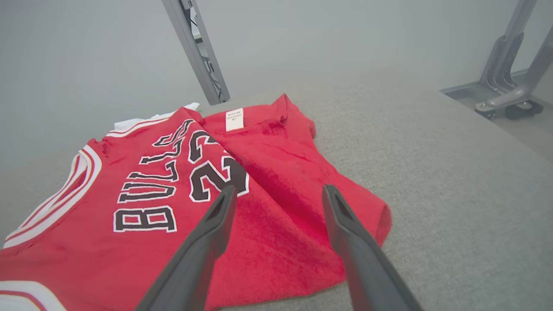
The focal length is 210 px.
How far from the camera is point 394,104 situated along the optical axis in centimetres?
28.1

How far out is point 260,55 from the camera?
0.598 metres

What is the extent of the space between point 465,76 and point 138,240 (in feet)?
3.496

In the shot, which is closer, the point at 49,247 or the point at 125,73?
the point at 49,247

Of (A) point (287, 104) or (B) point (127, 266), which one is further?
(A) point (287, 104)

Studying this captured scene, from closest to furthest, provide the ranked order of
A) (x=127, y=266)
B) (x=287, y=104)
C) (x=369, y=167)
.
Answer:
(x=127, y=266), (x=369, y=167), (x=287, y=104)

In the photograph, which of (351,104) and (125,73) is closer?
(351,104)

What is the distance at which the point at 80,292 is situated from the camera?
16.1 cm

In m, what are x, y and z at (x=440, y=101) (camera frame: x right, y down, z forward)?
(0.219, -0.096, 0.279)

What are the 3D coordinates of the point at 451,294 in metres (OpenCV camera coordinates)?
(0.111, 0.077, 0.131)

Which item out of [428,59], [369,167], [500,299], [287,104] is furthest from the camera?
[428,59]

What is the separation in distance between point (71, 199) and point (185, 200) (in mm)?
150

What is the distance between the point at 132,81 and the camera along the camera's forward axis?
57.6cm

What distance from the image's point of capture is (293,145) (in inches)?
8.48

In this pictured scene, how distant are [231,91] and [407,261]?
64.0 centimetres

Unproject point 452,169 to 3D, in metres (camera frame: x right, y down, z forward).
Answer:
(0.164, -0.004, 0.196)

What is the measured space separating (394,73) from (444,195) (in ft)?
0.859

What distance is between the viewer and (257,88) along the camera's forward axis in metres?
0.661

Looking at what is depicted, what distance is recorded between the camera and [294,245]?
0.148 metres

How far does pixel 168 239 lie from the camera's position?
0.580 feet

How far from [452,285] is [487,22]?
2.987ft

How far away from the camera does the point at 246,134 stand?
0.263m

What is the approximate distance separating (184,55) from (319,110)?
1.513 ft
